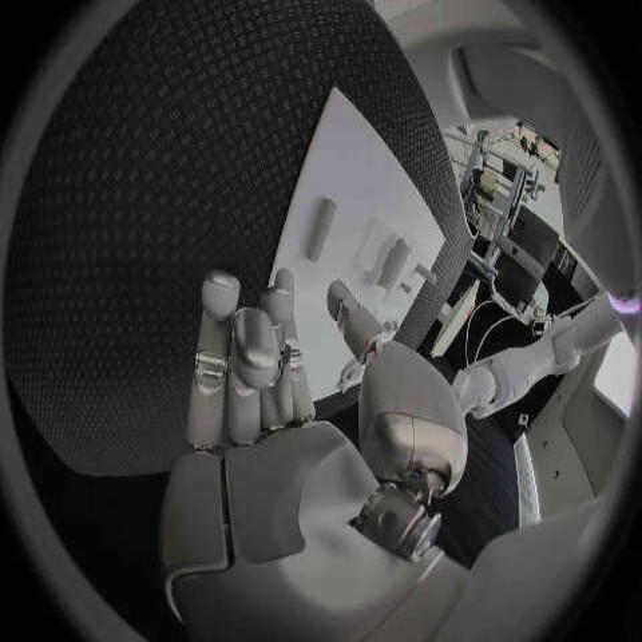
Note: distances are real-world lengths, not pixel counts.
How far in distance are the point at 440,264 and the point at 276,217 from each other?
0.48 m

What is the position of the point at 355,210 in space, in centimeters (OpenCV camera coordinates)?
(4.3, -9.9, 18.4)

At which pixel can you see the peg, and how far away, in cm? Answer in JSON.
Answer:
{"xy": [320, 228], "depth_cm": 16.1}

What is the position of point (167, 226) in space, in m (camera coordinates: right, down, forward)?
(-0.113, -0.057, 0.100)

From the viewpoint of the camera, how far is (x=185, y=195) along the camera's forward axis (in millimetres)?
98

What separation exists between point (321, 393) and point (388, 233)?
295mm

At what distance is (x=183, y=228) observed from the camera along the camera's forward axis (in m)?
0.11

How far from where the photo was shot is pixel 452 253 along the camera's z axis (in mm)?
447

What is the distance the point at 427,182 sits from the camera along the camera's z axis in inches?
8.80

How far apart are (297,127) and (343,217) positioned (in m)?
0.09

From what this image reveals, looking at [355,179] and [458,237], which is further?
[458,237]

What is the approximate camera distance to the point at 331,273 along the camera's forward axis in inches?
8.46

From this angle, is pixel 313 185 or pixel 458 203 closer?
pixel 313 185

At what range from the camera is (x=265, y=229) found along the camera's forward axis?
150mm

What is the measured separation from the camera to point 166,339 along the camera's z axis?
14.1 centimetres

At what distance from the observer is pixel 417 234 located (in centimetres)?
27.5

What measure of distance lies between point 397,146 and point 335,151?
0.10 meters

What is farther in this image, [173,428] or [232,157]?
[173,428]
